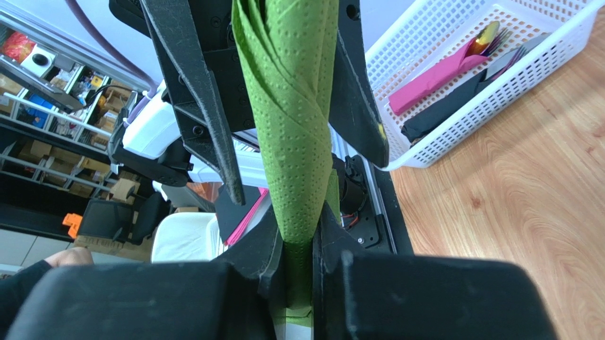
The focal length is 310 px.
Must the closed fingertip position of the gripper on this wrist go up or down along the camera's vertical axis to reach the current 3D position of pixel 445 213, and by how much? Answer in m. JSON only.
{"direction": "down", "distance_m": 0.052}

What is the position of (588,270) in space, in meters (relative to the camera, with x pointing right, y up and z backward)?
(0.317, -0.111, -0.331)

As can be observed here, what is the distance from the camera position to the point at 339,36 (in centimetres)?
14.9

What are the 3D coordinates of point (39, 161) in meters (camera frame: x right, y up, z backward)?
(-3.562, 0.106, -4.143)

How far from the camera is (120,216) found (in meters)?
3.461

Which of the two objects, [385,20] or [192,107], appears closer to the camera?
[192,107]

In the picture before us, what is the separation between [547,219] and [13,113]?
503.6 centimetres

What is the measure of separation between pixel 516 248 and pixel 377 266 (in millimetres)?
447

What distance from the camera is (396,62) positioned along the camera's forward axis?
0.615 m

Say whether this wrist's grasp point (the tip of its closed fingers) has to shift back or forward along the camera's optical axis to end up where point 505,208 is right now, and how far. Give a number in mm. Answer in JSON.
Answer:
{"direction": "forward", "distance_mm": 263}

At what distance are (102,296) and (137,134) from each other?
42.6cm

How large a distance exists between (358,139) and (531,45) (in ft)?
1.567

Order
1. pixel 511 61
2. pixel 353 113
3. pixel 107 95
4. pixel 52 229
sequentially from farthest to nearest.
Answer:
pixel 107 95 → pixel 52 229 → pixel 511 61 → pixel 353 113

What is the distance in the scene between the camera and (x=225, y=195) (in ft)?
3.370

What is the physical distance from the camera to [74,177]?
4.248 m

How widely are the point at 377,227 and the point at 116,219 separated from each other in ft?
11.947

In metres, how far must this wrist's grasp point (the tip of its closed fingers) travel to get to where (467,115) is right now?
0.373

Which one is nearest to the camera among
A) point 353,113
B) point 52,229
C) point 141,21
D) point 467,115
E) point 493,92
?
point 353,113

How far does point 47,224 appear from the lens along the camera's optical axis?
352.9 cm

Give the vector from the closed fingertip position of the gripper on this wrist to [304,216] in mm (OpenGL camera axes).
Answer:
(2, 2, 55)

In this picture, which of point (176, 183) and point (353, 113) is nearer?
point (353, 113)

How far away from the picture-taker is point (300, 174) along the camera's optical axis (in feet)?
0.280

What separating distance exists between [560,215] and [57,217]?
466.6 centimetres

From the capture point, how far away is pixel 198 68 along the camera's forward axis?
134 mm

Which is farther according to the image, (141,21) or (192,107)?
(141,21)

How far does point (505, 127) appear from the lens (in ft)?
1.481

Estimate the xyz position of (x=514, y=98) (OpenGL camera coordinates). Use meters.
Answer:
(0.313, 0.102, -0.438)
